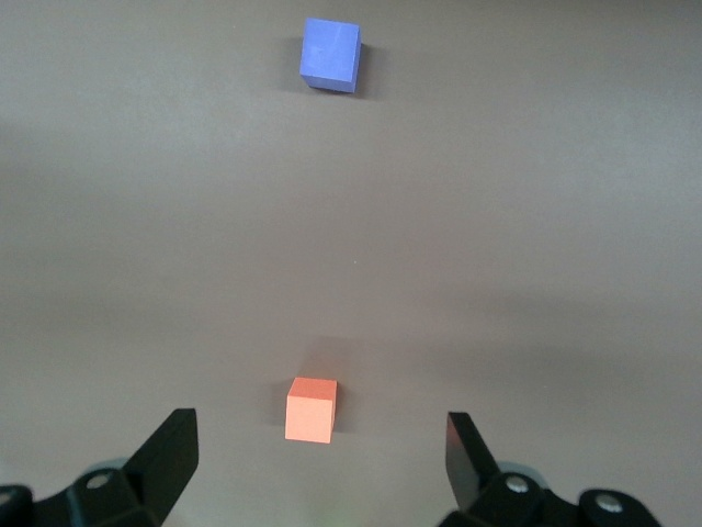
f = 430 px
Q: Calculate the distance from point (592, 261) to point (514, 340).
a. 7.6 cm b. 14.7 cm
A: b. 14.7 cm
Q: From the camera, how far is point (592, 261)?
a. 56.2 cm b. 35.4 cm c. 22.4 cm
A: a. 56.2 cm
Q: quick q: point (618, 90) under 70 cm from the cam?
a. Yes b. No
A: a. Yes
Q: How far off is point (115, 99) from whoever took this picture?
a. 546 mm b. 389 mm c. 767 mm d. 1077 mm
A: a. 546 mm
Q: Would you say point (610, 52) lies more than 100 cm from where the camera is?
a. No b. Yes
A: a. No
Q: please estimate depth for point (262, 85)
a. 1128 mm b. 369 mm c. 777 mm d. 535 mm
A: d. 535 mm
